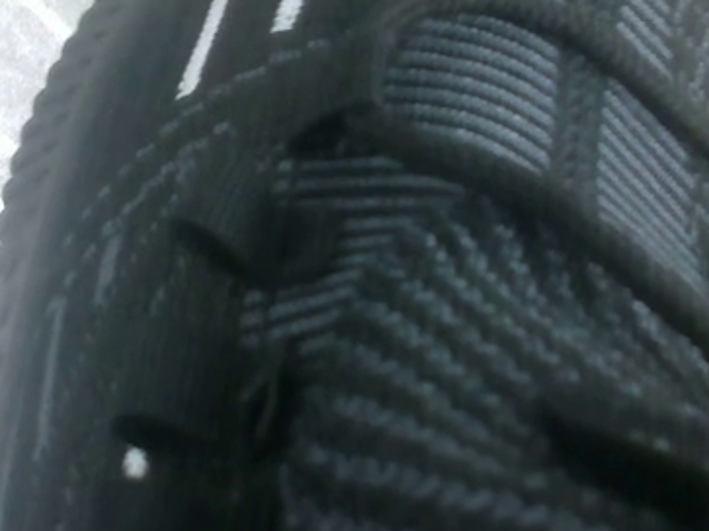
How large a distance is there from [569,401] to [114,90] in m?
0.078

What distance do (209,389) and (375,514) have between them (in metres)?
0.023

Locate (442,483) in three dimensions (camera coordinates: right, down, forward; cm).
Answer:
(0.6, 1.4, 7.7)

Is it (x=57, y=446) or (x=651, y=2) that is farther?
(x=651, y=2)

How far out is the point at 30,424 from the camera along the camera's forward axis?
0.372 feet

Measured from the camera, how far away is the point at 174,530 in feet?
0.288

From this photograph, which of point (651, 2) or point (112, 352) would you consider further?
point (651, 2)

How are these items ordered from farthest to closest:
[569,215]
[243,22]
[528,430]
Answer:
[243,22] > [569,215] > [528,430]

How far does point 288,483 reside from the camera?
3.28 inches

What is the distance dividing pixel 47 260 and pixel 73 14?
271mm

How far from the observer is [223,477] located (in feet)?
0.296

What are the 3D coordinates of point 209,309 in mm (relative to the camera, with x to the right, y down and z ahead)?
(-12, 4, 101)

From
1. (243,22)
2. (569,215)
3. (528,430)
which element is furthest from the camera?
(243,22)

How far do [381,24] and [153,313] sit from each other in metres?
0.038

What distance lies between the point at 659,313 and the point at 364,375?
0.027 metres

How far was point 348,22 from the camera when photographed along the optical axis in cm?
12.3

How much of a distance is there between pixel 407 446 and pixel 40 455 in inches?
1.73

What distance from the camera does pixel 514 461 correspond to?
0.078m

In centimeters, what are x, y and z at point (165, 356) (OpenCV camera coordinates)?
(-1.6, 0.8, 9.8)

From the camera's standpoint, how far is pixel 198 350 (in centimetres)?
9.8

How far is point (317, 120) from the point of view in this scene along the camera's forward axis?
111mm

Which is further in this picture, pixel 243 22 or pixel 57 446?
pixel 243 22

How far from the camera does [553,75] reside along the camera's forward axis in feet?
0.400
